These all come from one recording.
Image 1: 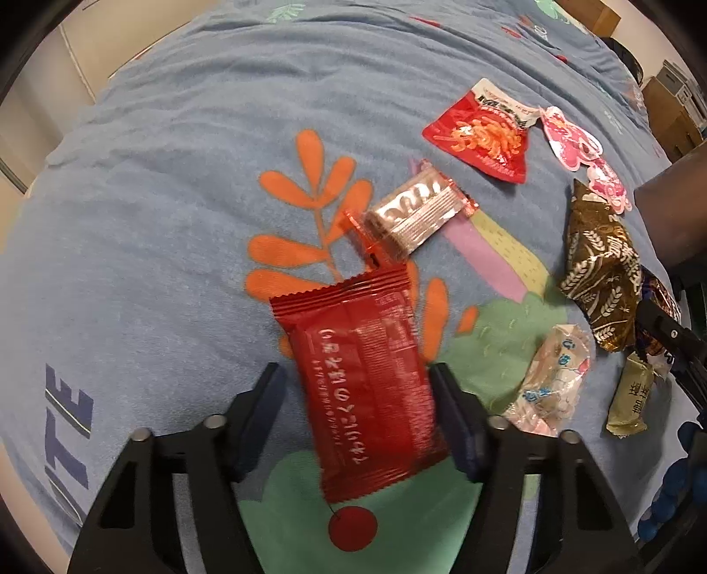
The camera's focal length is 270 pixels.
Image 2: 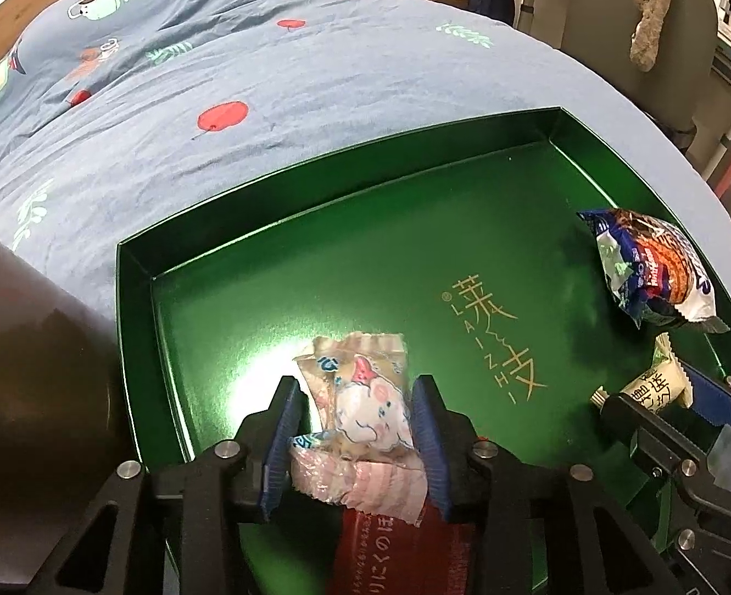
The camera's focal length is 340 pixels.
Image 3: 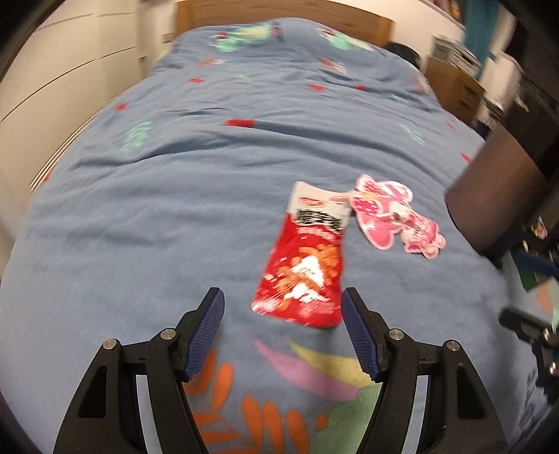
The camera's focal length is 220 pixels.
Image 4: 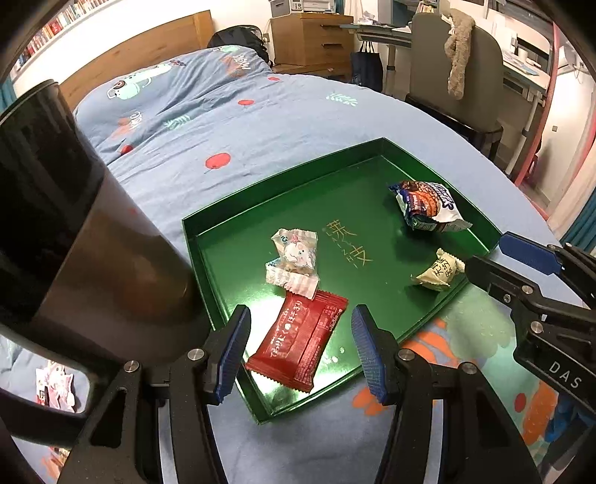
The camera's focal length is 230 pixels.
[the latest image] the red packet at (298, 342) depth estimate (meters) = 0.170
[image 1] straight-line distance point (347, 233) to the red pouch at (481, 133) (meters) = 0.114
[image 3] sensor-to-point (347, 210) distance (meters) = 0.199
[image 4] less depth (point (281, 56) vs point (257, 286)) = point (257, 286)
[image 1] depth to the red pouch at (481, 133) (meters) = 0.133
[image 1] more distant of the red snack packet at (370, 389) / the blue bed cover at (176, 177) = blue bed cover
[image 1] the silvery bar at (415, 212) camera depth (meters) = 0.108
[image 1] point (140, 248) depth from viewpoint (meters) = 0.104
